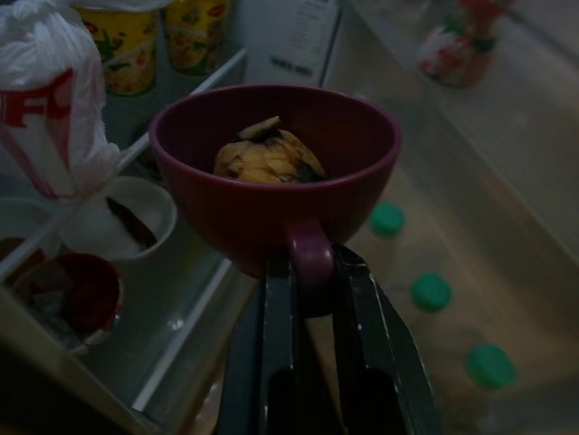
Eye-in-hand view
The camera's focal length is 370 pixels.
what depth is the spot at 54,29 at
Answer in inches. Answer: Roughly 8.8 in.
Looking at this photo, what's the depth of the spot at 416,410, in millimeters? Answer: Roughly 61 mm.
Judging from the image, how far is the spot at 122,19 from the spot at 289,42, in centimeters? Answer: Roughly 22.5 cm.
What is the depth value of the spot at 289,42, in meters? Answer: Roughly 0.492 m.
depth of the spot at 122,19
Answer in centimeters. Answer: Roughly 33.3 cm.
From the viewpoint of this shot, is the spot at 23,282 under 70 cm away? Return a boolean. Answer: True
